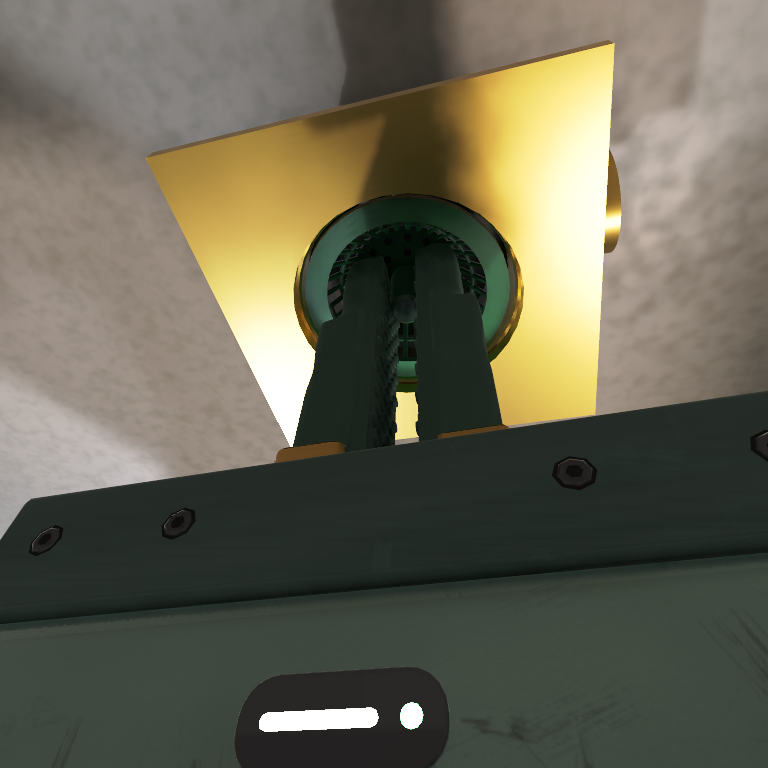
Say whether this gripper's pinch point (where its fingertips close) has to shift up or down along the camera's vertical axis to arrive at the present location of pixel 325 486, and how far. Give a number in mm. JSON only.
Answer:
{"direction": "down", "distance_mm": 43}

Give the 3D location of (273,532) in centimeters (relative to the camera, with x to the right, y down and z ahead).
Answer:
(-1.4, 1.8, 6.3)

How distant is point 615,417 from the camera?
0.207 ft

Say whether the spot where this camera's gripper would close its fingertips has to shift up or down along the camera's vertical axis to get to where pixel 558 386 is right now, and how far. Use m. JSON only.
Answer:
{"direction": "down", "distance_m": 0.030}

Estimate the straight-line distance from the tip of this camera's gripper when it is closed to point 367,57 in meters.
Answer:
0.076

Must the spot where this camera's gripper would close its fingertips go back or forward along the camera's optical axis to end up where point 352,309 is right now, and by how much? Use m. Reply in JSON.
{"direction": "back", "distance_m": 0.025}

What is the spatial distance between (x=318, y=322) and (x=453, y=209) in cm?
5.0

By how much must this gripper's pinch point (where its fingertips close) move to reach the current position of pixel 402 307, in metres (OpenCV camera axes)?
(-0.002, 0.009, -0.012)

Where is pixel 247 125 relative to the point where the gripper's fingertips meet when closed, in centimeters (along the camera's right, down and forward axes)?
(-5.4, -5.9, 2.8)

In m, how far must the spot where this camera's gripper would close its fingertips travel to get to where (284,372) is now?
0.045

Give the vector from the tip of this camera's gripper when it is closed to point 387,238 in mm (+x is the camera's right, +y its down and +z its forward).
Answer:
(-6, -11, -5)

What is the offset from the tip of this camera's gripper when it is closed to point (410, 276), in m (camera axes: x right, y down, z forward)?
(0.001, 0.000, -0.006)

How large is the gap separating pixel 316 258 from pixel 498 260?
0.157 feet

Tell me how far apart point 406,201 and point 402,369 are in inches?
2.07

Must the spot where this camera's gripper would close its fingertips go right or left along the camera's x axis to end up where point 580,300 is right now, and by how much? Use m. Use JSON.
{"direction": "right", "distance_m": 0.045}

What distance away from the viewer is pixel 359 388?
10.2cm

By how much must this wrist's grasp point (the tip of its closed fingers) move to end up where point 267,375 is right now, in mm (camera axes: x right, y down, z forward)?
(-42, 27, 6)

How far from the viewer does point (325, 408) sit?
0.322 feet

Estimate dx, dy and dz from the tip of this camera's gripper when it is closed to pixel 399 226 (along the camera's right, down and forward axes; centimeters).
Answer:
(-0.2, -1.4, -0.8)

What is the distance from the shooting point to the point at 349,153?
0.371 ft
